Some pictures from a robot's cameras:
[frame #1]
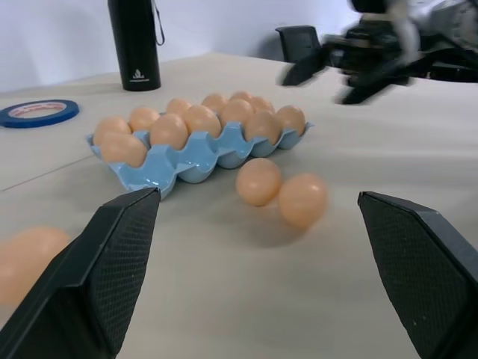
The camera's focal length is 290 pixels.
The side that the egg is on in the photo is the left.
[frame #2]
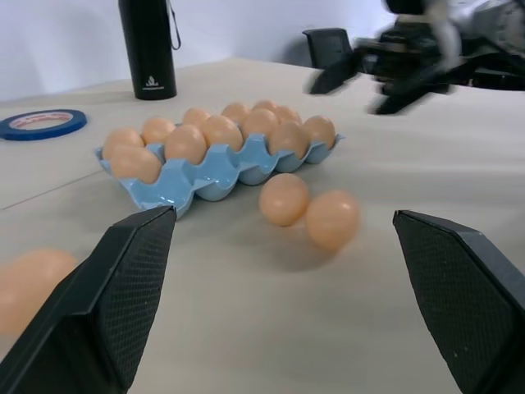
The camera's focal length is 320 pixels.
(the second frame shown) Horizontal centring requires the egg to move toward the right.
